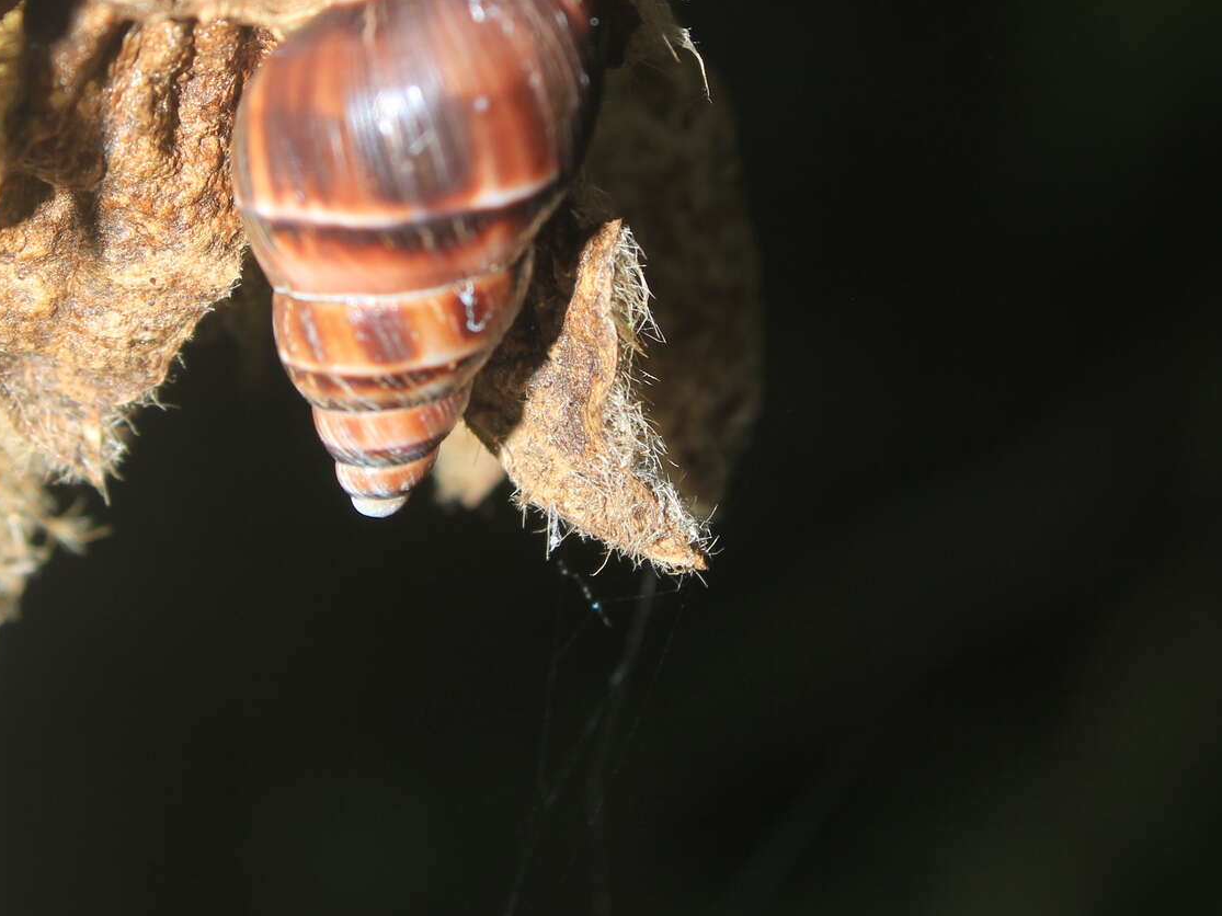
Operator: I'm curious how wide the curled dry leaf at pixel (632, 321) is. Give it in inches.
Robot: 0.3 inches.
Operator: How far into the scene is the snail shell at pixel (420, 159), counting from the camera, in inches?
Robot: 2.1 inches.
